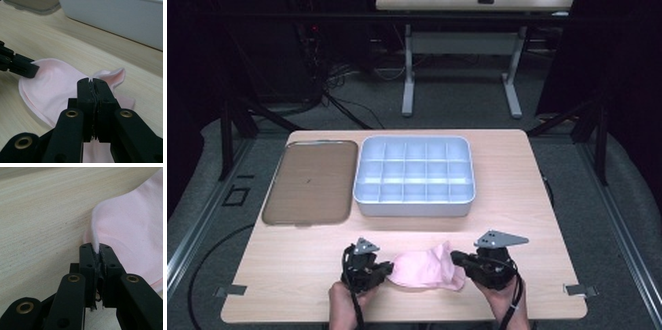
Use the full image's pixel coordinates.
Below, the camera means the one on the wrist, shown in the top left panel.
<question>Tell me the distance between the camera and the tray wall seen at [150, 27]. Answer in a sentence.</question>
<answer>The z-distance from the camera to the tray wall seen at [150, 27] is 20.2 cm.</answer>
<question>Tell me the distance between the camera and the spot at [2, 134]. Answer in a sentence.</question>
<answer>The z-distance from the camera to the spot at [2, 134] is 19.9 cm.</answer>
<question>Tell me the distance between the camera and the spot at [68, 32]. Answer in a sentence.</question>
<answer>The z-distance from the camera to the spot at [68, 32] is 29.9 cm.</answer>
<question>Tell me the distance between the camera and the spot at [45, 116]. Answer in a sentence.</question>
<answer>The z-distance from the camera to the spot at [45, 116] is 19.4 cm.</answer>
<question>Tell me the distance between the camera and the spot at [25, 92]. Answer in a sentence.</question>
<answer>The z-distance from the camera to the spot at [25, 92] is 21.6 cm.</answer>
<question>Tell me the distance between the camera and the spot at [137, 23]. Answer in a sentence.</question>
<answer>The z-distance from the camera to the spot at [137, 23] is 21.2 cm.</answer>
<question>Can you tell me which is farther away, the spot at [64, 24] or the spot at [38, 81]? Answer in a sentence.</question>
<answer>Measured from the camera, the farther of the spot at [64, 24] and the spot at [38, 81] is the spot at [64, 24].</answer>
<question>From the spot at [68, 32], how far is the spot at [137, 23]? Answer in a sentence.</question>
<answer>As the crow flies, the spot at [68, 32] to the spot at [137, 23] is 13.9 cm.</answer>
